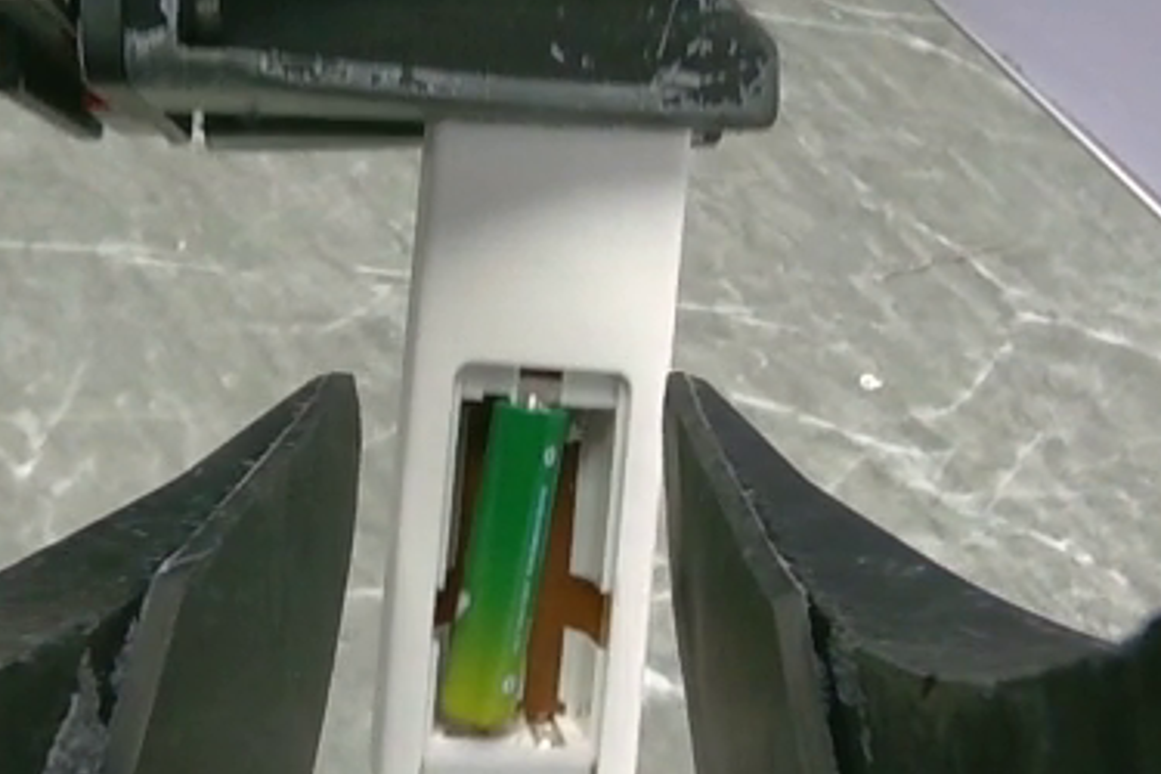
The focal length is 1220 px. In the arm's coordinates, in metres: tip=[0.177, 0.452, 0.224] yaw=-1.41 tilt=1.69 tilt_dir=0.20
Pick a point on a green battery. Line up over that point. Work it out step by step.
Green battery: at (481, 691)
Where the gripper would land: (467, 496)
Gap right in the picture: about 0.007 m
Gap up in the picture: about -0.018 m
Picture right, in the arm's axes = (cos(yaw), sin(yaw)) = (cos(-1.41), sin(-1.41)) = (0.160, -0.987)
Picture up, in the arm's axes = (-sin(yaw), cos(yaw)) = (0.987, 0.160)
Move = gap right * picture right + gap up * picture up = 0.007 * (0.160, -0.987) + (-0.018) * (0.987, 0.160) = (-0.017, -0.010) m
Target = tip + move = (0.177, 0.452) + (-0.017, -0.010) = (0.160, 0.442) m
Distance to move = sqrt((-0.017)^2 + (-0.010)^2) = 0.01972 m
Already lined up (within 0.02 m)? 0.01972 < 0.02, so yes
